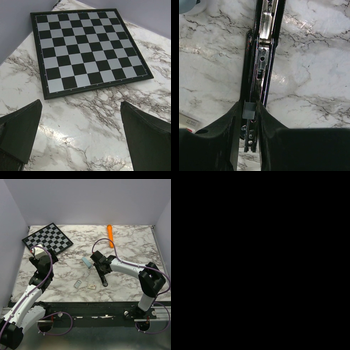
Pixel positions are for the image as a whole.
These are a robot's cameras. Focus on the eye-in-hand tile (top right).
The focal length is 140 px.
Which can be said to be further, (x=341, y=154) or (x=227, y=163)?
(x=227, y=163)

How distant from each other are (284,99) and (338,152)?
15.9 centimetres

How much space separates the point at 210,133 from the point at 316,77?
0.491ft

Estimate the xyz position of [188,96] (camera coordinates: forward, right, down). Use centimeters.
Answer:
(16.8, -9.5, 1.4)

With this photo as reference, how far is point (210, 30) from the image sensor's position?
13.8cm

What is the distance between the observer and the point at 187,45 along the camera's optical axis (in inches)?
5.56

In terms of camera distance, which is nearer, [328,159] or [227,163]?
[328,159]

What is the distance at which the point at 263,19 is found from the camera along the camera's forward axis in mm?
120

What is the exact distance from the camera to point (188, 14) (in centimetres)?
12.6

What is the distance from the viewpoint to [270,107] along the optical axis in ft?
0.632

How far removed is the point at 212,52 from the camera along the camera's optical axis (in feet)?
0.486

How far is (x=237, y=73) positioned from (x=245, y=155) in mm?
150

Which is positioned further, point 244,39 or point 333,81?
point 333,81

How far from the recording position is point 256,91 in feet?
0.494

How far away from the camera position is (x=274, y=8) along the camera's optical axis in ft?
0.385

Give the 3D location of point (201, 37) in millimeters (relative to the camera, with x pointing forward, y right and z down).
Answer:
(140, -65, -50)

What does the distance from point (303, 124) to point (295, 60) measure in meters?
0.104
